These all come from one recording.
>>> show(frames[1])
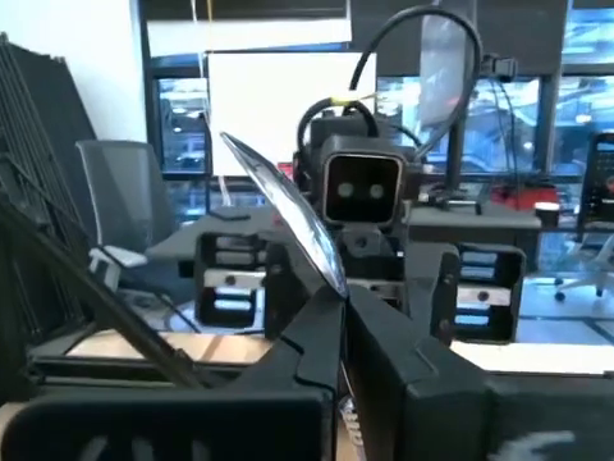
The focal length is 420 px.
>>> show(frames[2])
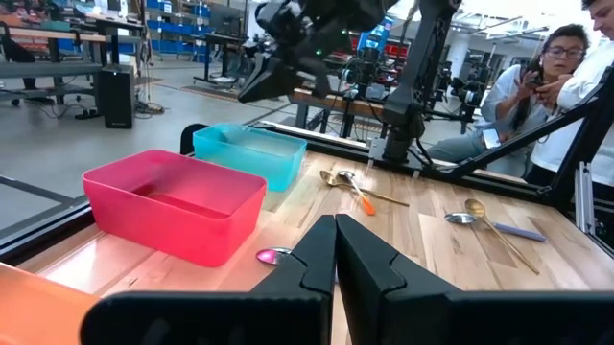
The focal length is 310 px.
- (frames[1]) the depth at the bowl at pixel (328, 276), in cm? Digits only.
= 9.7
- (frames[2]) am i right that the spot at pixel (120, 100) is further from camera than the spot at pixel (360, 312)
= yes
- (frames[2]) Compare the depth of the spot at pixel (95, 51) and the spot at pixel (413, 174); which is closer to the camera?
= spot at pixel (413, 174)
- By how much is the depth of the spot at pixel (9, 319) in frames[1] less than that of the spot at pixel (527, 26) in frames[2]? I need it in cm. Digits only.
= 277.6
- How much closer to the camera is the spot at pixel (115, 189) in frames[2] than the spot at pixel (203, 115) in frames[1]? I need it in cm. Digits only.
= 277.3
